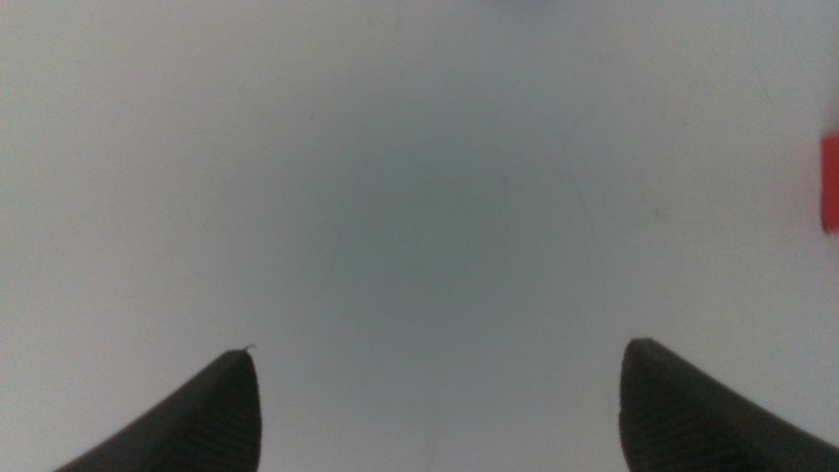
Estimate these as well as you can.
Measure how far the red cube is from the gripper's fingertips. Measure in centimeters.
30.6

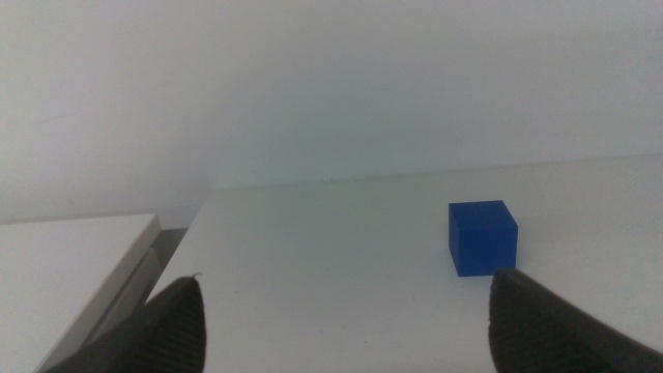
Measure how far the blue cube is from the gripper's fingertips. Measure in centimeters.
30.7

